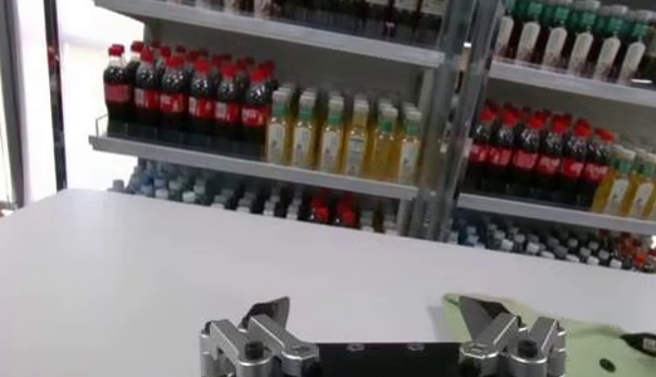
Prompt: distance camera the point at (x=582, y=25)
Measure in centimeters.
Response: 106.4 cm

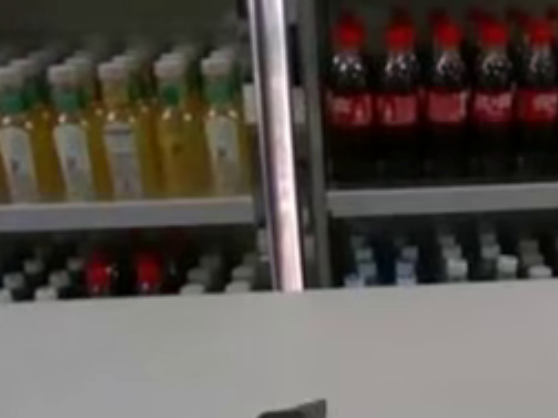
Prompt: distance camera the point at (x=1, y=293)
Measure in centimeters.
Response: 124.6 cm

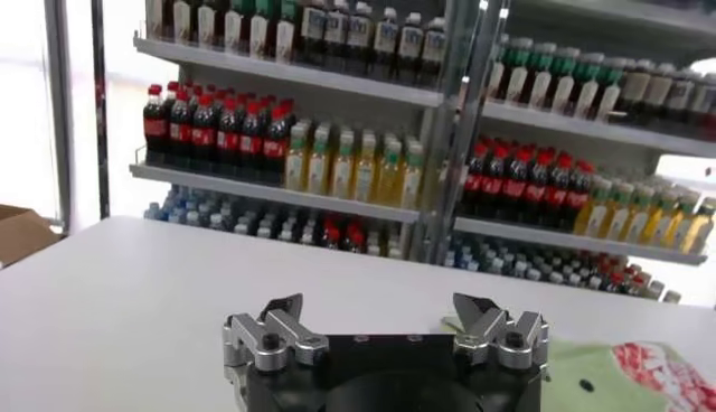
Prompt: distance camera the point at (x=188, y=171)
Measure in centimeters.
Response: 111.5 cm

